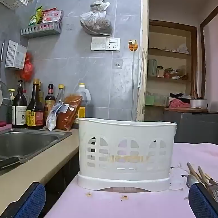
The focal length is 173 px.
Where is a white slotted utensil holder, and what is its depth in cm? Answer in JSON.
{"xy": [126, 154], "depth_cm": 30.1}
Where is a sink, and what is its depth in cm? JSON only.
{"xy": [19, 141], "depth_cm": 76.6}
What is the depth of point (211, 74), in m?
1.712
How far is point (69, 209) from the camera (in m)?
0.245
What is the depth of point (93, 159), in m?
0.310
